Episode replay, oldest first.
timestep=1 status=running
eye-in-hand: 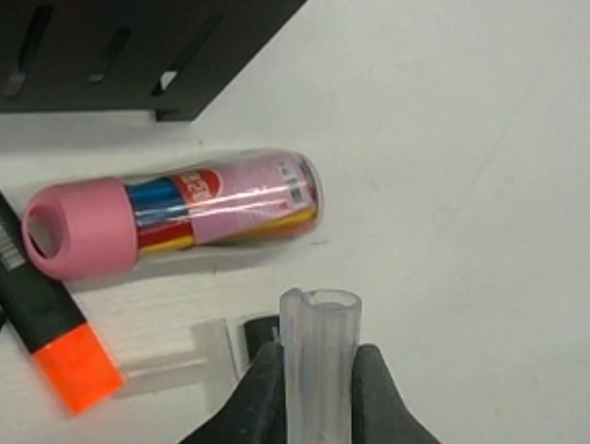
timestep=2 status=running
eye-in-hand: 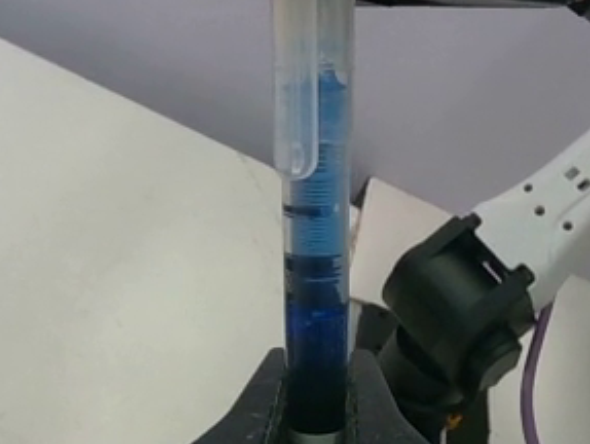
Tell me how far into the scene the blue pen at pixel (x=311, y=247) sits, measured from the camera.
approx. 0.110 m
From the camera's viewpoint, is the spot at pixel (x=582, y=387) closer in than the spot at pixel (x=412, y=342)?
nope
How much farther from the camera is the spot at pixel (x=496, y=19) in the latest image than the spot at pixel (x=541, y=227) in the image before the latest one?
0.183 m
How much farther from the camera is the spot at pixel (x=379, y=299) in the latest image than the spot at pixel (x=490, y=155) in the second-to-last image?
0.135 m
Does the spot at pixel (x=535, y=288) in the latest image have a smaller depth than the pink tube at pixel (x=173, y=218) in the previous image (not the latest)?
nope
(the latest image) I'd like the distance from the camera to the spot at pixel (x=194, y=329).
approx. 0.546 m
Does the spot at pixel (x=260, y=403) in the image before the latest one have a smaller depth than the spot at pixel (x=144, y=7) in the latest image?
yep
